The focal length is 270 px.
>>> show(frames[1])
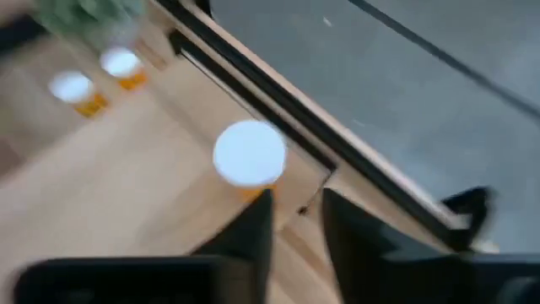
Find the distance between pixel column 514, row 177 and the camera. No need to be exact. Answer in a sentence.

Pixel column 514, row 177 sits about 133 cm away.

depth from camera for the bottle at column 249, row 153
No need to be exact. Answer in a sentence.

It's roughly 17 cm from the lens.

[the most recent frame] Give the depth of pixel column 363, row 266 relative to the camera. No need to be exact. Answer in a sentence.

It's 7 cm away.

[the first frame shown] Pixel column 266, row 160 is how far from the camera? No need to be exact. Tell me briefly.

Approximately 17 cm.

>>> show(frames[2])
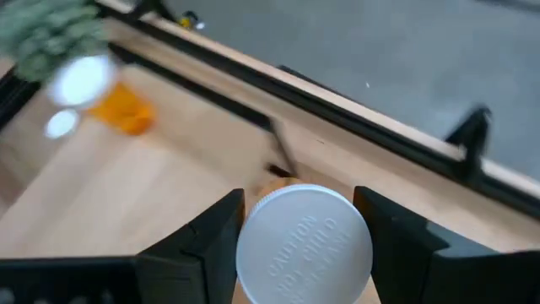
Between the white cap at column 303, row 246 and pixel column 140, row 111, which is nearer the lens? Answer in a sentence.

I'd say the white cap at column 303, row 246.

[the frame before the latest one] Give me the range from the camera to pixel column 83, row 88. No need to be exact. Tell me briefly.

Approximately 37 cm.

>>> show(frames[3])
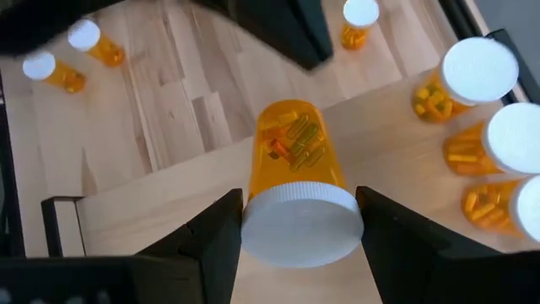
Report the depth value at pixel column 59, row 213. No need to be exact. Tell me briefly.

Estimated at 25 cm.

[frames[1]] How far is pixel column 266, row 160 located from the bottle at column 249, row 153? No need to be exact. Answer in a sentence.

It comes to 1 cm.

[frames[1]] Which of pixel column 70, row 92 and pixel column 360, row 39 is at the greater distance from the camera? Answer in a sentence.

Pixel column 360, row 39 lies farther out.

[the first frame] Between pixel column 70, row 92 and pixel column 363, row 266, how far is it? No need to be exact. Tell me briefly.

Approximately 44 cm.

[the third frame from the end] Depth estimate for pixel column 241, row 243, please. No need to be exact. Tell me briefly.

Looks like 6 cm.

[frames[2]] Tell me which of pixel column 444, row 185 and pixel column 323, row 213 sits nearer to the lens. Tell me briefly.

Pixel column 323, row 213, it seems.

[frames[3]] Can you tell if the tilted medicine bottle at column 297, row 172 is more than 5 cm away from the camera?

Yes.

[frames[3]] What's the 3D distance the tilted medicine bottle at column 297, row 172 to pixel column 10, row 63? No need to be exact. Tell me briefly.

Estimated: 63 cm.

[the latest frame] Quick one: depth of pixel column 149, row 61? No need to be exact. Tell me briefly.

Roughly 44 cm.

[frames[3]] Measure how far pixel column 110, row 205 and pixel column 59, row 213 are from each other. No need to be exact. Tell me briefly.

Best guess: 4 cm.

